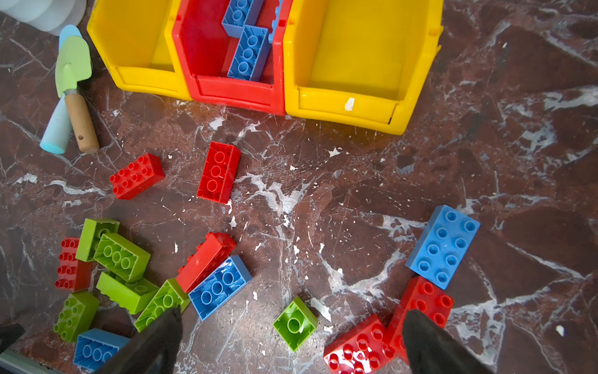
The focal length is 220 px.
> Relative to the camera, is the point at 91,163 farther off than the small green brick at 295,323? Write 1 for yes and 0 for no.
1
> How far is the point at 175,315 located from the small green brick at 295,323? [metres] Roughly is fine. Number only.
0.17
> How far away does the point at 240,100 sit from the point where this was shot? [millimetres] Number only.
250
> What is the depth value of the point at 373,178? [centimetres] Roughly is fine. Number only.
25
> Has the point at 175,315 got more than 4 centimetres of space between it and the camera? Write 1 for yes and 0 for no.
1
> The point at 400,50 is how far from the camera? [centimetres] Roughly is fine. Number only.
26
